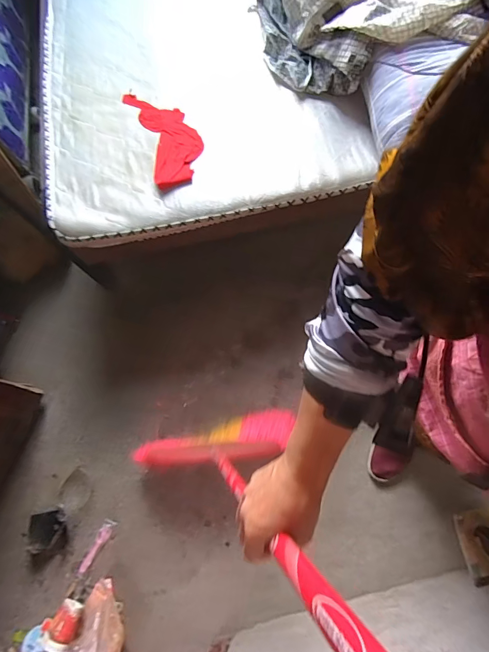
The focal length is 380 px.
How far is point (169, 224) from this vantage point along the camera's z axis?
0.94 meters

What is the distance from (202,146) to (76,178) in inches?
13.43

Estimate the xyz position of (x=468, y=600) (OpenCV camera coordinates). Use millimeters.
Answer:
(462, 558, 806)

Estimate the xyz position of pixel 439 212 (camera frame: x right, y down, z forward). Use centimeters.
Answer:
(10.6, -6.1, 19.4)

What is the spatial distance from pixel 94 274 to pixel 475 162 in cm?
117.1

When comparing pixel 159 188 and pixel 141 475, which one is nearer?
pixel 159 188

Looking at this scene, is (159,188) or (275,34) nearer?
(159,188)

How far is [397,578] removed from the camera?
3.184ft

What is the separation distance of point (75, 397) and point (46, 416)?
91 mm

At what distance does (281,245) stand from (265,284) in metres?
0.14

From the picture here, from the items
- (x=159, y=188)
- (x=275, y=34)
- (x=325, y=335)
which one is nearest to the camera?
(x=325, y=335)

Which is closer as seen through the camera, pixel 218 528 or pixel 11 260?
pixel 218 528

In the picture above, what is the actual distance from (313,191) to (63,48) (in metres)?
0.95

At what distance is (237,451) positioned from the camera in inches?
38.79

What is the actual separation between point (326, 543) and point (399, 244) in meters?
0.96

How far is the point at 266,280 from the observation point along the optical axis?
1.25 meters

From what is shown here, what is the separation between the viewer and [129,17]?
119.3 centimetres

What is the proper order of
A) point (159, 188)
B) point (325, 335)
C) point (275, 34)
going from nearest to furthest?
1. point (325, 335)
2. point (159, 188)
3. point (275, 34)

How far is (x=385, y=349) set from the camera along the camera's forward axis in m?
0.29

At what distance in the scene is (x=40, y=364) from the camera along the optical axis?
1.21m

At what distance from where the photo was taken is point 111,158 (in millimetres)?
1012

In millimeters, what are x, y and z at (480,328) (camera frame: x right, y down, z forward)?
(152, 1, 236)

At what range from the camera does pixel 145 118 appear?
1.04 metres
